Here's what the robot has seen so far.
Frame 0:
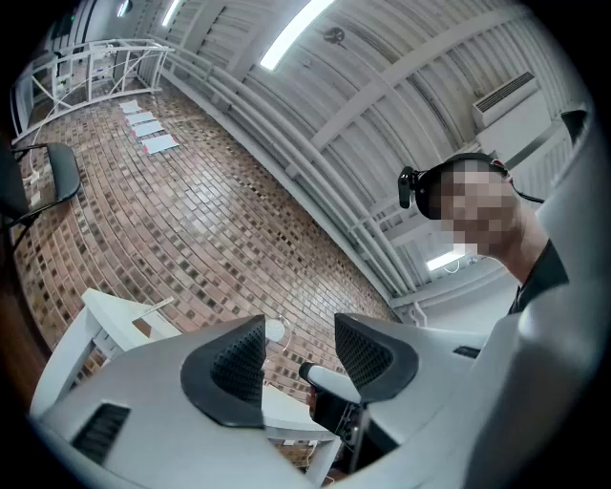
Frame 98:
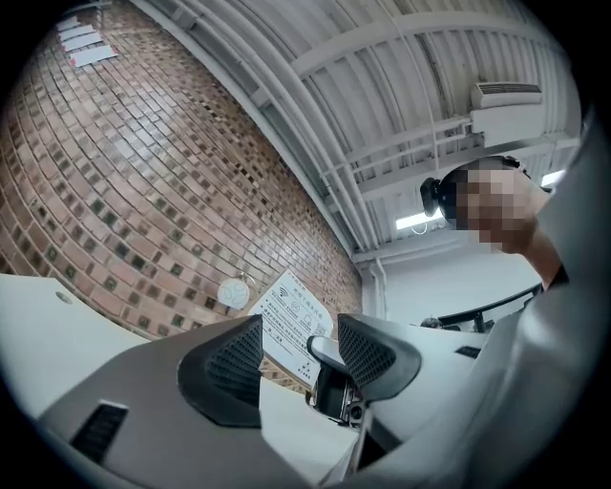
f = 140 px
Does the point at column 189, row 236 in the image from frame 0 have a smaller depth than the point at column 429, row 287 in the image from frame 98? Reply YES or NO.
YES
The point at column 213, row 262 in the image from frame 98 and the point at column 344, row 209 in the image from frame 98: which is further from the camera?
the point at column 344, row 209 in the image from frame 98
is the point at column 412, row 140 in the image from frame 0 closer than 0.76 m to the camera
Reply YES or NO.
NO
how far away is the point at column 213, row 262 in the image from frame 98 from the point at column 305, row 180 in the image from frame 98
about 1.42 m
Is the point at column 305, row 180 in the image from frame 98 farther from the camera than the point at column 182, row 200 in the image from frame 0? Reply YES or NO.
YES
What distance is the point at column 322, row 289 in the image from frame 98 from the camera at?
about 1.44 m
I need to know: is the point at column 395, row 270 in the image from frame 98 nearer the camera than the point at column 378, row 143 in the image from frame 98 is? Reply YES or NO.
NO
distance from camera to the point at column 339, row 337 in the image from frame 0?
about 0.10 m
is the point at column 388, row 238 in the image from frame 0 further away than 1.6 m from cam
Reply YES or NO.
YES
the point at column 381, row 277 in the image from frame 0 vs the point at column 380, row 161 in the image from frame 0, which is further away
the point at column 381, row 277 in the image from frame 0
